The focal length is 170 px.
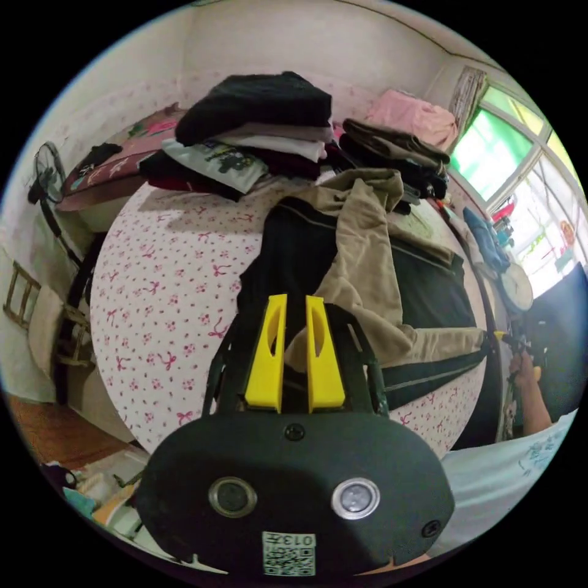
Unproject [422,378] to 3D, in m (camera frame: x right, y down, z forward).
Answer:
(0.261, 0.167, 0.279)

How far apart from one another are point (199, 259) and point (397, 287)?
15.60 inches

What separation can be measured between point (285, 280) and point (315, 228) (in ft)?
0.54

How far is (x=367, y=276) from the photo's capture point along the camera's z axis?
0.33 metres

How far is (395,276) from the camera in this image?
33.9 cm

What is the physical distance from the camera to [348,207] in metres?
0.37

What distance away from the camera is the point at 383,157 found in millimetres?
349

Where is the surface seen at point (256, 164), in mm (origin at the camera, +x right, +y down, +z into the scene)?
(-96, -317, 330)

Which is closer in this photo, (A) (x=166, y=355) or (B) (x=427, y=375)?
(A) (x=166, y=355)

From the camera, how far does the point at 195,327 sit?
23.7 cm

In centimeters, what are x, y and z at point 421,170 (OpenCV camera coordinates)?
(36.0, -36.9, 33.4)

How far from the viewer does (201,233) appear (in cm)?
30.6

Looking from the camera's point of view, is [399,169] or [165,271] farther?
[399,169]

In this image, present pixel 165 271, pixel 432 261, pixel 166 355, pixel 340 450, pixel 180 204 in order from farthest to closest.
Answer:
pixel 432 261 > pixel 180 204 > pixel 165 271 > pixel 166 355 > pixel 340 450

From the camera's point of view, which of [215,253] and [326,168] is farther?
[326,168]

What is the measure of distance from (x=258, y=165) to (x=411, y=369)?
56.1cm

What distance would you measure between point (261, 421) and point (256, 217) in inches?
15.23

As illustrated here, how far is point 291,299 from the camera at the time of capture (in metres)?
0.27

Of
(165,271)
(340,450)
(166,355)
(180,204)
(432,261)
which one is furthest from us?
(432,261)

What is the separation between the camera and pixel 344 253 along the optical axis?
31.7 centimetres

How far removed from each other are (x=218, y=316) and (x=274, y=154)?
0.40m

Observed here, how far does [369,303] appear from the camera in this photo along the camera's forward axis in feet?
1.02

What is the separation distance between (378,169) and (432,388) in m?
0.56
